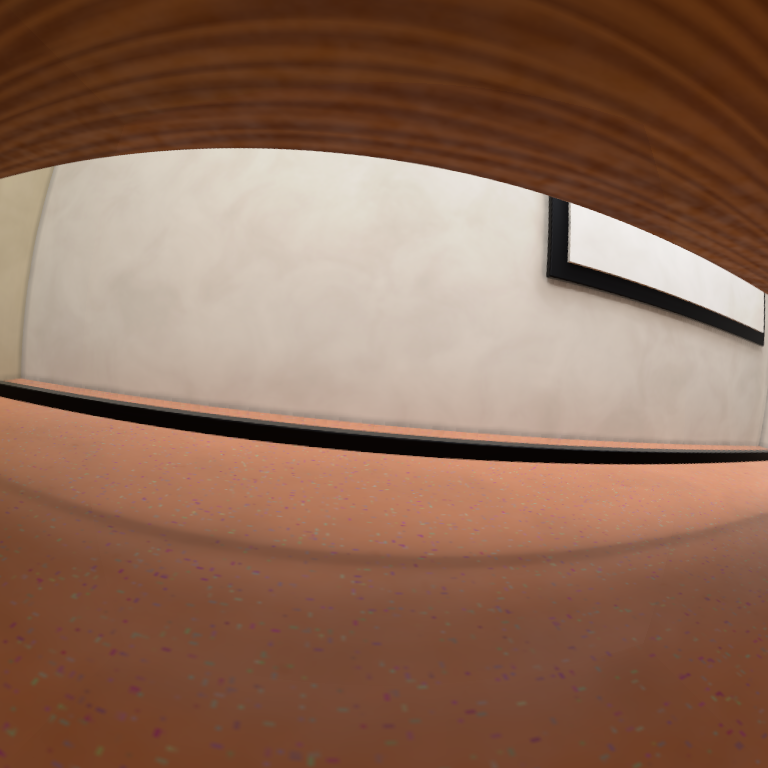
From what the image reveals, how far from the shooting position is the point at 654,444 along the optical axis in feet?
6.56

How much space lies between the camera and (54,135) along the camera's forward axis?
0.45m

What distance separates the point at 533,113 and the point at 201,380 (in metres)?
1.75

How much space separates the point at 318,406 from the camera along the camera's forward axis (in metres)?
1.80

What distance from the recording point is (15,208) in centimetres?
127.7

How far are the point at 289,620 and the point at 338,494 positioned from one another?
47.5cm

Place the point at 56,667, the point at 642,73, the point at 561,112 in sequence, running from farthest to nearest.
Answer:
the point at 561,112, the point at 642,73, the point at 56,667

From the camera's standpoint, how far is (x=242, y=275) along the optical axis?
1707 mm

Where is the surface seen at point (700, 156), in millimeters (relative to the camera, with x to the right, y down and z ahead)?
(503, -362, 385)

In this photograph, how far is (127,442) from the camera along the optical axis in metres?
0.98

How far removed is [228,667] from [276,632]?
3.36 inches

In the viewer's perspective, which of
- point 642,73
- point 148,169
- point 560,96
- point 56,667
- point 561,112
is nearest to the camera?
point 56,667

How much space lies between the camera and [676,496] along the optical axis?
100.0 cm

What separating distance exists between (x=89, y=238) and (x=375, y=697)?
235.3 cm

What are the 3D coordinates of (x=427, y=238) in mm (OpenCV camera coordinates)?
(213, -712, 1781)

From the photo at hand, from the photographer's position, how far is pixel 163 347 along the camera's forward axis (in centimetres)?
169.4

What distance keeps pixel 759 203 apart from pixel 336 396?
5.653 feet

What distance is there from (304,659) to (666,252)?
2.64 metres

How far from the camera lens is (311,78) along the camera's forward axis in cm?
41.8

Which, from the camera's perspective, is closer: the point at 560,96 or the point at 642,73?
the point at 642,73

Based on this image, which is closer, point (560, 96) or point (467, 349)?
point (560, 96)

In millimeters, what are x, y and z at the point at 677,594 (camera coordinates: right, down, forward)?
(517, 371, 464)

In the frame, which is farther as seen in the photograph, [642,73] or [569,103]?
[569,103]
